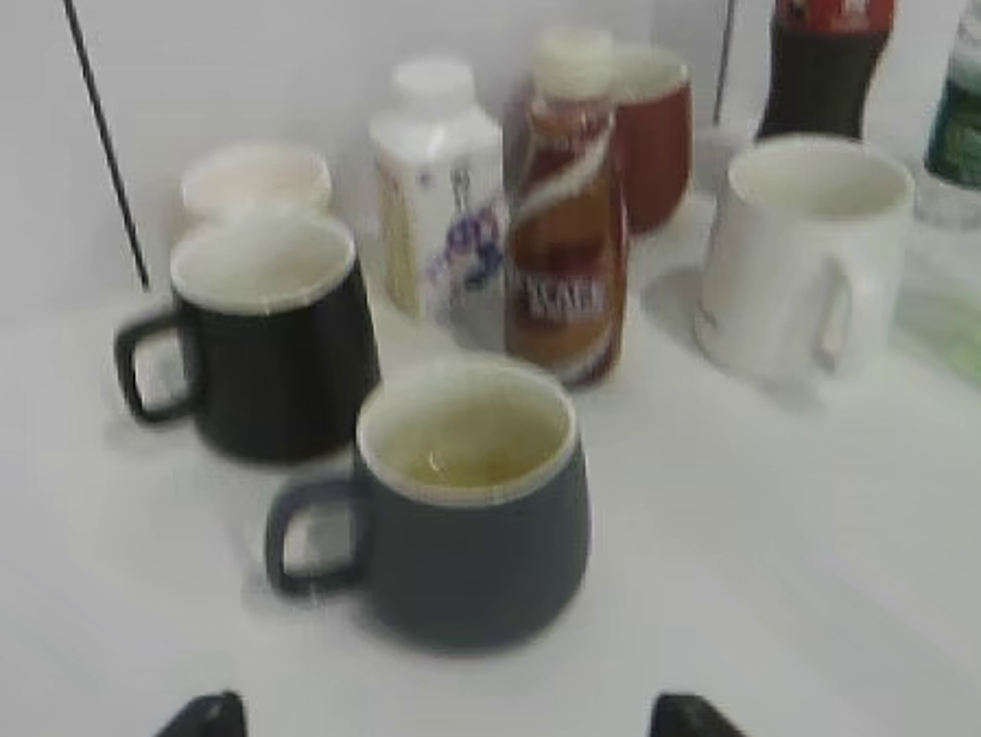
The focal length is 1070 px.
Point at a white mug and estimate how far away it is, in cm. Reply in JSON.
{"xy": [800, 281], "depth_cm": 47.3}
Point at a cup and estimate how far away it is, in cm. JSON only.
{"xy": [470, 569], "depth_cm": 36.3}
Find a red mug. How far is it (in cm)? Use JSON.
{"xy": [649, 73], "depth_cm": 61.2}
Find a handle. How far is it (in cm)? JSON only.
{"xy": [132, 335], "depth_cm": 44.9}
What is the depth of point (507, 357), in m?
0.524
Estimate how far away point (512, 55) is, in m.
0.626
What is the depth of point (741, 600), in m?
0.412
